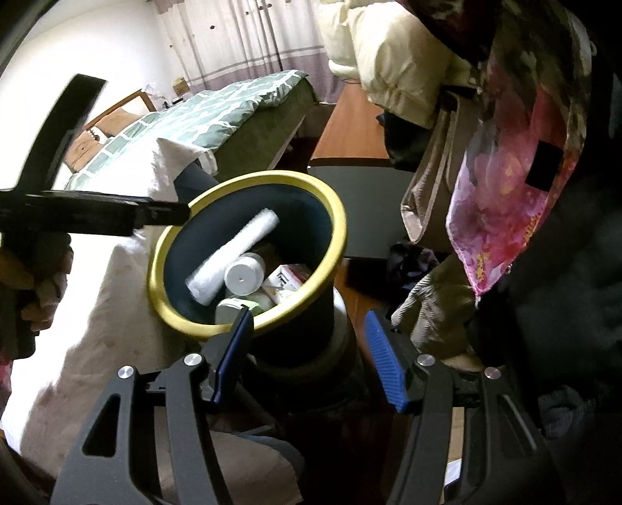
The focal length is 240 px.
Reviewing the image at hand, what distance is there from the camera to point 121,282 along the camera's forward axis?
174mm

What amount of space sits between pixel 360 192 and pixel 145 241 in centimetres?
49.3

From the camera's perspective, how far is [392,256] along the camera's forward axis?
67.7 cm

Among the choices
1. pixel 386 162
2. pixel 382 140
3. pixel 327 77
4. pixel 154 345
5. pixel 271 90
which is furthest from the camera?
pixel 327 77

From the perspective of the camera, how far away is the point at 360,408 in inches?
25.20

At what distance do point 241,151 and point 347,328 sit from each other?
0.91 meters

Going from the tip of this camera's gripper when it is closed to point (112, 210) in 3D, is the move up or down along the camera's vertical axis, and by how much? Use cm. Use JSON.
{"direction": "up", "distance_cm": 6.3}

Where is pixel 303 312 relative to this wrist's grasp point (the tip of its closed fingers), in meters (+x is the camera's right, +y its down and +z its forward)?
(-0.006, 0.021, 0.100)

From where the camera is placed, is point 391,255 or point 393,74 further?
point 391,255

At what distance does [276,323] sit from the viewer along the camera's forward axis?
17.4 centimetres

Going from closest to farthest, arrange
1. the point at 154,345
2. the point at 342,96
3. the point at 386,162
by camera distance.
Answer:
the point at 154,345
the point at 386,162
the point at 342,96

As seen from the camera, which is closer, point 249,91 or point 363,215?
point 363,215

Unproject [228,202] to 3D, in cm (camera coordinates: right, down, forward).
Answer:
(-11.4, -7.4, 32.2)

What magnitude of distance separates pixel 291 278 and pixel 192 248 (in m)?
0.14

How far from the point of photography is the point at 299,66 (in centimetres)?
208.2

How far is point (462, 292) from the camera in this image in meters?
0.25

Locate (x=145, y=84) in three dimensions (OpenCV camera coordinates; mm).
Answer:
(-2102, -2190, 1922)

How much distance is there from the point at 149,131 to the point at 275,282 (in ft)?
6.65

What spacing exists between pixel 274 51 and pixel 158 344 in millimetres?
3002

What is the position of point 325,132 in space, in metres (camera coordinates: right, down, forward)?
(0.049, -0.365, 0.649)

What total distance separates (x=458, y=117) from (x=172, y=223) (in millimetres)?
251

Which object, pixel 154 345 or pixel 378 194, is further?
pixel 378 194

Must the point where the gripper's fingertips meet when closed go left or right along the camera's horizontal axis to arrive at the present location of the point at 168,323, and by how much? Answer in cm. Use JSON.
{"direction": "left", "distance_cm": 12.7}

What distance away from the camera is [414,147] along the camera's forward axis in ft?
1.00

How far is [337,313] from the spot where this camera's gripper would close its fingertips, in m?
0.29

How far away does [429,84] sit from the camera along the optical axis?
5.93 inches

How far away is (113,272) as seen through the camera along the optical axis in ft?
0.58
